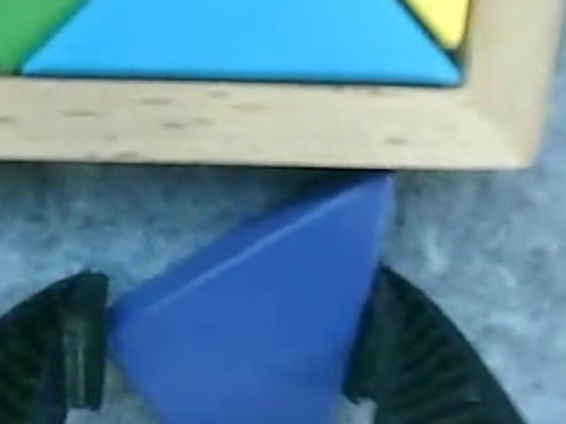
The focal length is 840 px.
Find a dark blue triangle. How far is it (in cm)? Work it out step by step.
Location: (231, 344)
Edges: (114, 308), (343, 373)
Size in the image = sqrt((343 - 114)**2 + (373 - 308)**2) = 238 px
Physical size ~ 3.0 cm
Distance from the camera = focal length * physical size / size in the image = 840 * 3.0 / 238 = 10.6 cm
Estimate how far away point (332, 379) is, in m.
0.107
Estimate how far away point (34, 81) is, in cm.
8.8
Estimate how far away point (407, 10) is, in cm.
8.7
